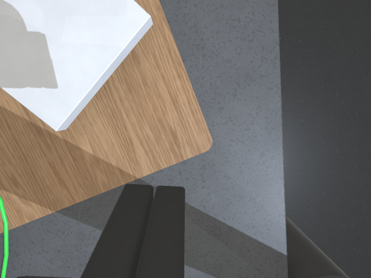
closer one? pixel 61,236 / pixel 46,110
pixel 46,110
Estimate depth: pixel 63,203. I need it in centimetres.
23.9 centimeters
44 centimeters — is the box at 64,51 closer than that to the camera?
yes
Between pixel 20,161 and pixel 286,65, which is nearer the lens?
pixel 20,161
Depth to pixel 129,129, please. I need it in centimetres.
23.1 centimeters
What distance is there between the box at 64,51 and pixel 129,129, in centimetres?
9.4 centimeters
